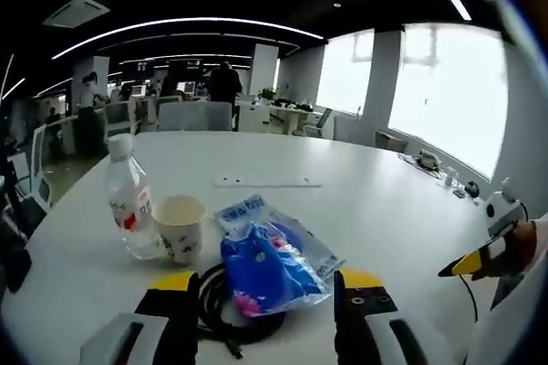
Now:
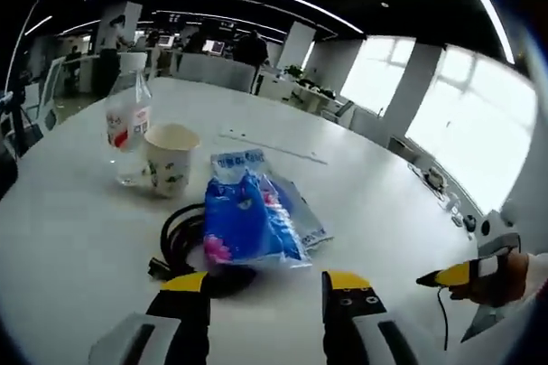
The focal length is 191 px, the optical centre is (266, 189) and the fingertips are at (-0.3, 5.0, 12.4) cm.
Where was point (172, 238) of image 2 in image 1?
[204, 301]
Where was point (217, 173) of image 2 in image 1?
[225, 230]
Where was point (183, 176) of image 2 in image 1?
[197, 244]
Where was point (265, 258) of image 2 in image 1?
[291, 303]
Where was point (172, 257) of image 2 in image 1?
[209, 318]
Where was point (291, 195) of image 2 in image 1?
[297, 232]
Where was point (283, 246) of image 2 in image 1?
[303, 286]
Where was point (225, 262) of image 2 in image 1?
[257, 315]
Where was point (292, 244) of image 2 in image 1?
[310, 280]
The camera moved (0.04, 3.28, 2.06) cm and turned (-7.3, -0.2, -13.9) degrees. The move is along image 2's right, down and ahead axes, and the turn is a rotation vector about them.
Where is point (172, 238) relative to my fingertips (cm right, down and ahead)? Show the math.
Match in image 1: (204, 301)
Lens distortion: too large to triangulate
Estimated depth ≈ 17.9 cm
Right of the camera ≈ -9.8 cm
Down from the camera ≈ 5.1 cm
Offset = (right, down, depth) - fingertips = (-9.8, 5.1, 17.9) - (-0.3, 5.0, 12.4) = (-9.5, 0.1, 5.5) cm
Between the fingers? no
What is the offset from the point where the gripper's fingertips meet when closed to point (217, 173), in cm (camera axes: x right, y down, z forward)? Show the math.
Match in image 1: (225, 230)
Lens distortion: too large to triangulate
Estimated depth ≈ 28.6 cm
Right of the camera ≈ -7.6 cm
Down from the camera ≈ -2.4 cm
Offset = (right, down, depth) - fingertips = (-7.6, -2.4, 28.6) - (-0.3, 5.0, 12.4) = (-7.3, -7.4, 16.2) cm
Between the fingers? no
